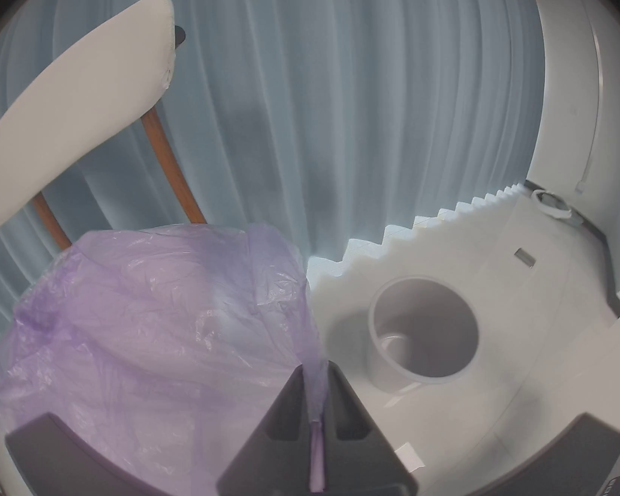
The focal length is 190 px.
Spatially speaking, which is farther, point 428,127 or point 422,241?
point 422,241

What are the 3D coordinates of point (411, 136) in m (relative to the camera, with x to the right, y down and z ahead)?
(0.365, -0.414, 0.610)

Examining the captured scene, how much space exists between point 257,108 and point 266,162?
117mm

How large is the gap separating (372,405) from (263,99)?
0.715 metres

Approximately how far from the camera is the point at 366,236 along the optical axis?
75.6cm

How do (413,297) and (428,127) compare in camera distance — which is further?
(428,127)

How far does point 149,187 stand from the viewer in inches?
15.19

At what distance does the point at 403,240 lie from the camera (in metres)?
0.853

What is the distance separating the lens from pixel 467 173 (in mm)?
800

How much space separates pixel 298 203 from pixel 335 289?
1.055 feet

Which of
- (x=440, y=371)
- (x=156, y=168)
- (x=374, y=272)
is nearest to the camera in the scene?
(x=440, y=371)

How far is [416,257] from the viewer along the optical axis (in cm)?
75.8

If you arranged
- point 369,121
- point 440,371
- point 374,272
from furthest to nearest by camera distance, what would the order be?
point 374,272 > point 369,121 > point 440,371

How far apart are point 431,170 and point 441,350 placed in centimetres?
74.8

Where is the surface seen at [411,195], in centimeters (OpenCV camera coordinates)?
(41.9, -22.3, 73.9)

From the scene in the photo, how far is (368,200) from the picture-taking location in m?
0.666

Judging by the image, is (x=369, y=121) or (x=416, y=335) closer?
(x=416, y=335)

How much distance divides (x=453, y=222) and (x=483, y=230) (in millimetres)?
177

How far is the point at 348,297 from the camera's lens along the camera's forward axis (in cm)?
64.6

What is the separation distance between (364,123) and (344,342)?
2.140 ft

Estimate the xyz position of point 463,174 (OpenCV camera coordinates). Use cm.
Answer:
(75.7, -38.2, 78.3)

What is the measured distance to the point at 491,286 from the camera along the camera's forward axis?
577 millimetres

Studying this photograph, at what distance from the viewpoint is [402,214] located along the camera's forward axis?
0.804 metres
